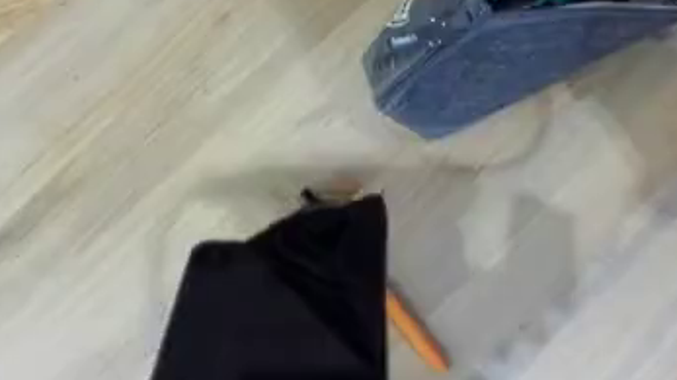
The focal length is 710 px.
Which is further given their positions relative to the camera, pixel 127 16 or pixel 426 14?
pixel 127 16

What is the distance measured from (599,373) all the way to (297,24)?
12.00 inches

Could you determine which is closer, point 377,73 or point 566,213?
point 377,73

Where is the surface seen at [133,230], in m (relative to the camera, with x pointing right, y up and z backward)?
(-0.130, -0.026, -0.465)

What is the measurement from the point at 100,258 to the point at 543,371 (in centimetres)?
29.3

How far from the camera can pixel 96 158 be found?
468mm

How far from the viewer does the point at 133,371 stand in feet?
1.507

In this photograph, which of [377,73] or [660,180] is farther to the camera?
[660,180]

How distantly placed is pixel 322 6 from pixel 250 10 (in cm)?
4.8

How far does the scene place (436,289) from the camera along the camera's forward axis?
0.463 meters

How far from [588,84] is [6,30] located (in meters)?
0.387

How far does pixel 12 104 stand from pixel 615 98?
1.305ft

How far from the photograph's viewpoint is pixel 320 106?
471 mm

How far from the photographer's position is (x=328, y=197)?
0.466 m

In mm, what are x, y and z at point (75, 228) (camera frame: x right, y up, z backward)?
(-166, -24, -465)

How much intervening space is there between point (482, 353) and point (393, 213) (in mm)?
108

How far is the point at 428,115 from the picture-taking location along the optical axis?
439 mm

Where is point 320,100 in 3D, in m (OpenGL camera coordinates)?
(-0.011, 0.060, -0.471)

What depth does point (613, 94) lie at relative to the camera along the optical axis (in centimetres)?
47.3

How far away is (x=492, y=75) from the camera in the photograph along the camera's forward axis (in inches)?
16.45

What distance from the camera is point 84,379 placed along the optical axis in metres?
0.458
